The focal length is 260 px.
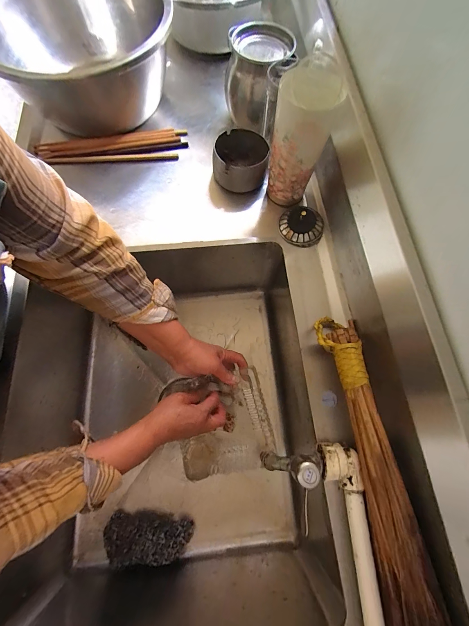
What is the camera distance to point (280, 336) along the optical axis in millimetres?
605

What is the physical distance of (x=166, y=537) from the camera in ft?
1.429

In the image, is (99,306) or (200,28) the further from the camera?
(200,28)

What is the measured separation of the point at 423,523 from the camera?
27.1cm

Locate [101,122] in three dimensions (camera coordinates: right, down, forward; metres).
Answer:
(-0.249, -0.355, 0.485)

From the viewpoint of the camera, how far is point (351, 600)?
0.961 ft

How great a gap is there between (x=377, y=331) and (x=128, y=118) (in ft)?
1.868

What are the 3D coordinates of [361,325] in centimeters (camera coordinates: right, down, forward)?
(18.2, 1.8, 37.4)

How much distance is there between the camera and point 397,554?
258 millimetres

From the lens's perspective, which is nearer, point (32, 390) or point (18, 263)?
point (18, 263)

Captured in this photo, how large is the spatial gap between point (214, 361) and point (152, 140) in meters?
0.435

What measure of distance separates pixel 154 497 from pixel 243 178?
59.6cm

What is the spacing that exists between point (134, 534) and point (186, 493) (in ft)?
0.331

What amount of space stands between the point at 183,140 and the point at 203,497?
0.683 meters

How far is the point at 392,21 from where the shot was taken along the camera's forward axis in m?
0.386

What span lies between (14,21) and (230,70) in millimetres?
386

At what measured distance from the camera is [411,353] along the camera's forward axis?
71.0 centimetres

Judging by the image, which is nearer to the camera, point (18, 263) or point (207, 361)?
point (18, 263)

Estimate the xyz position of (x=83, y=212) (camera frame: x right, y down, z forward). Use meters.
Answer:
(-0.178, -0.119, 0.307)

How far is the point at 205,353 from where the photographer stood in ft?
1.375

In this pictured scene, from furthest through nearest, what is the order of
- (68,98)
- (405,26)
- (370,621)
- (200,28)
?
(200,28) → (68,98) → (405,26) → (370,621)

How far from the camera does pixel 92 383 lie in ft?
1.798

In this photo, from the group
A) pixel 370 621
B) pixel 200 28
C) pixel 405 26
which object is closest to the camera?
pixel 370 621
